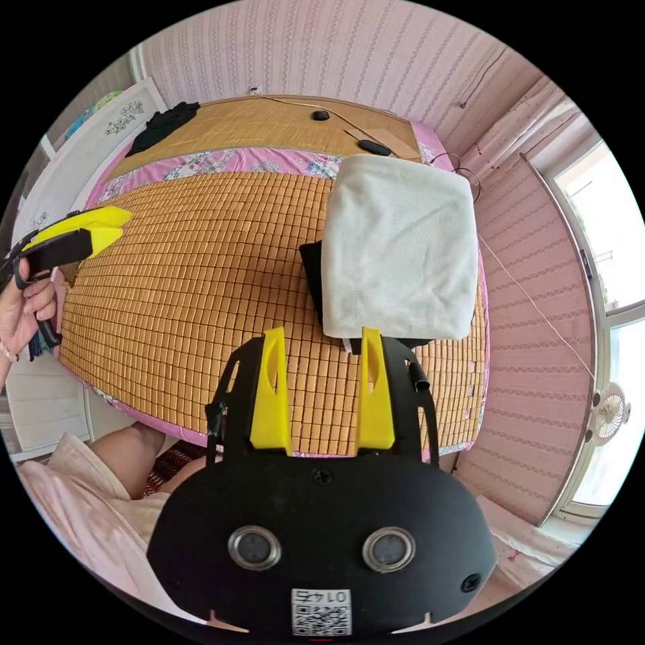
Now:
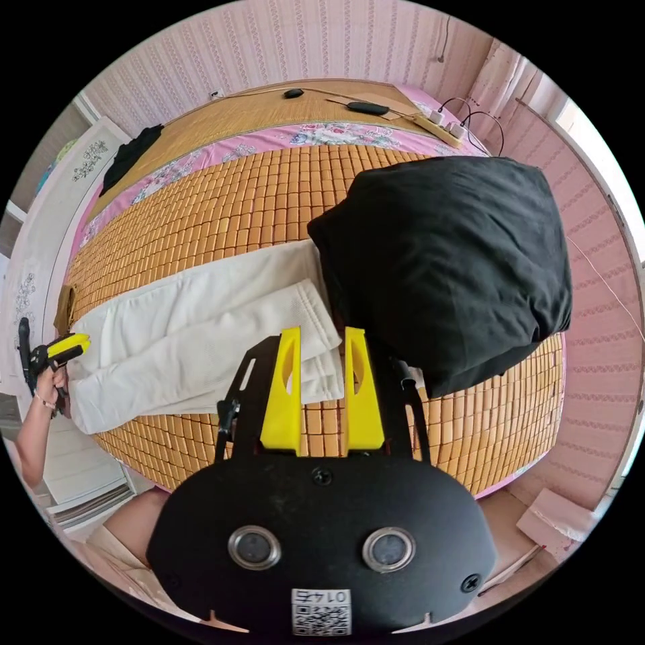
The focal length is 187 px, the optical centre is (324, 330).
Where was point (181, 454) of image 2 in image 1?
[179, 383]
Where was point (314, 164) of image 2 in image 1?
[318, 195]
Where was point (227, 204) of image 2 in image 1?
[251, 210]
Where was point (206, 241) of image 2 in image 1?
[232, 234]
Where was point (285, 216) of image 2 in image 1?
[290, 231]
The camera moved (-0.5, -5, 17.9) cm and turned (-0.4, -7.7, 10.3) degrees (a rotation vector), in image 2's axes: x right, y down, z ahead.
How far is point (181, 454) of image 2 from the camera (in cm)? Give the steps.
Same point in image 1: (179, 383)
Lens distortion: too large to triangulate
Depth by eye ≈ 25.5 cm
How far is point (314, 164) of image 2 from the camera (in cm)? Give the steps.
Same point in image 1: (318, 195)
Lens distortion: too large to triangulate
Depth by eye ≈ 33.2 cm
